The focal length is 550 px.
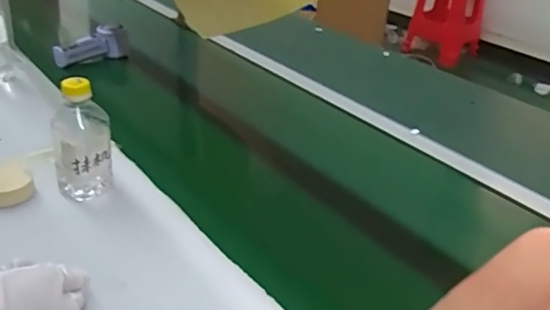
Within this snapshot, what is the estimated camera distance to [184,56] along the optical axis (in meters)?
1.38

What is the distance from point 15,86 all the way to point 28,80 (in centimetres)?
3.1

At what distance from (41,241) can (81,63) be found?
1.953 feet

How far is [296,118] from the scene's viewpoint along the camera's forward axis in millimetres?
1509

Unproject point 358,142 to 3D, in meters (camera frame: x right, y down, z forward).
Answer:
(0.233, -0.036, 1.538)

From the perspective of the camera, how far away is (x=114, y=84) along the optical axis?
1261mm

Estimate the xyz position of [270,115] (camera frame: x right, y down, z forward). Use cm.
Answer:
(-1.2, -10.7, 148.9)

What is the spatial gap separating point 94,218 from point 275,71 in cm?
78.2

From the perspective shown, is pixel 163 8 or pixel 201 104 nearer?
pixel 201 104

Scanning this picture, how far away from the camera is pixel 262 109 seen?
1.47 meters

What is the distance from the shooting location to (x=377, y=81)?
1.41 metres

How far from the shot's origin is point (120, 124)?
1.42 meters

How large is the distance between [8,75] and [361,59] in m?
0.83

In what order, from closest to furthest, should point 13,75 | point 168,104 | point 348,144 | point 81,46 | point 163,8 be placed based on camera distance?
point 13,75 < point 81,46 < point 168,104 < point 348,144 < point 163,8

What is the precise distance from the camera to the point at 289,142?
5.146 ft

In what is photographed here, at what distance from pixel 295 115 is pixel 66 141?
2.953ft

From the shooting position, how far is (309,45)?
4.714 ft

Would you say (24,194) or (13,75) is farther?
(13,75)

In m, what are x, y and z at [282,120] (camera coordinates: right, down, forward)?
(0.021, -0.094, 1.510)

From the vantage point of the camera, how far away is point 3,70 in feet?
3.21

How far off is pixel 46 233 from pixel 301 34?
908mm

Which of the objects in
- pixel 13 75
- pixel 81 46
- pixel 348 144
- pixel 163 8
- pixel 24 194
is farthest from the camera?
pixel 163 8

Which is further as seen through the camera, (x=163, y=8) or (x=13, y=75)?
(x=163, y=8)
